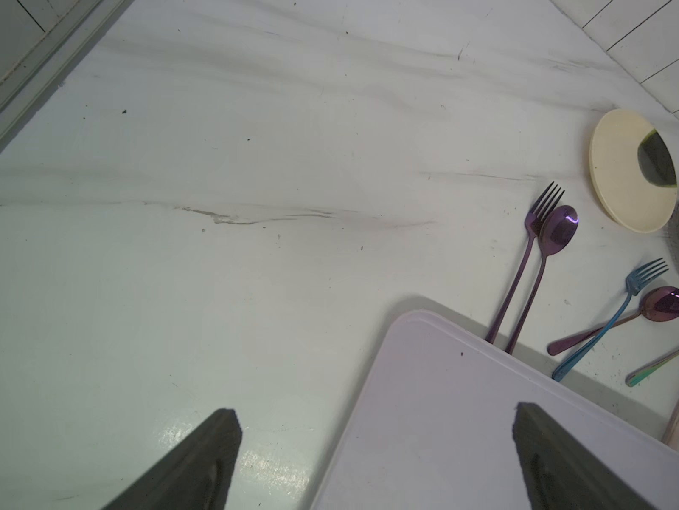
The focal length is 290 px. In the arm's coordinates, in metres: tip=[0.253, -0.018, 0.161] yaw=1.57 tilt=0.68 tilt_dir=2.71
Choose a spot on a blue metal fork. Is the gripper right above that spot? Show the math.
Blue metal fork: pixel (632, 289)
Spot straight below the gripper: (298, 345)
Offset right in the picture ≈ 0.408 m
Offset up in the picture ≈ 0.045 m
Picture right, in the arm's axes = (cos(yaw), sin(yaw)) = (cos(1.57), sin(1.57)) = (0.001, 1.000)
Picture up, in the arm's axes = (-sin(yaw), cos(yaw)) = (-1.000, 0.001)
Move = offset right × picture right + offset up × picture up = 0.408 × (0.001, 1.000) + 0.045 × (-1.000, 0.001) = (-0.045, 0.408) m
Target = tip + move = (0.253, -0.018) + (-0.045, 0.408) = (0.208, 0.390) m
Distance to move = √((-0.045)² + 0.408²) = 0.410 m
Lined up (within 0.02 m)? 0.410 ≥ 0.02, so no
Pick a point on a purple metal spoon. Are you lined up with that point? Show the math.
Purple metal spoon: pixel (559, 228)
Spot straight below the gripper: (298, 345)
Offset right in the picture ≈ 0.273 m
Offset up in the picture ≈ 0.105 m
Picture right, in the arm's axes = (cos(yaw), sin(yaw)) = (cos(1.57), sin(1.57)) = (0.001, 1.000)
Picture up, in the arm's axes = (-sin(yaw), cos(yaw)) = (-1.000, 0.001)
Move = offset right × picture right + offset up × picture up = 0.273 × (0.001, 1.000) + 0.105 × (-1.000, 0.001) = (-0.105, 0.273) m
Target = tip + move = (0.253, -0.018) + (-0.105, 0.273) = (0.148, 0.255) m
Distance to move = √((-0.105)² + 0.273²) = 0.292 m
Lined up (within 0.02 m)? 0.292 ≥ 0.02, so no
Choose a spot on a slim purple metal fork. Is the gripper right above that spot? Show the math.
Slim purple metal fork: pixel (529, 247)
Spot straight below the gripper: (298, 345)
Offset right in the picture ≈ 0.247 m
Offset up in the picture ≈ 0.086 m
Picture right, in the arm's axes = (cos(yaw), sin(yaw)) = (cos(1.57), sin(1.57)) = (0.001, 1.000)
Picture up, in the arm's axes = (-sin(yaw), cos(yaw)) = (-1.000, 0.001)
Move = offset right × picture right + offset up × picture up = 0.247 × (0.001, 1.000) + 0.086 × (-1.000, 0.001) = (-0.086, 0.247) m
Target = tip + move = (0.253, -0.018) + (-0.086, 0.247) = (0.167, 0.229) m
Distance to move = √((-0.086)² + 0.247²) = 0.262 m
Lined up (within 0.02 m)? 0.262 ≥ 0.02, so no
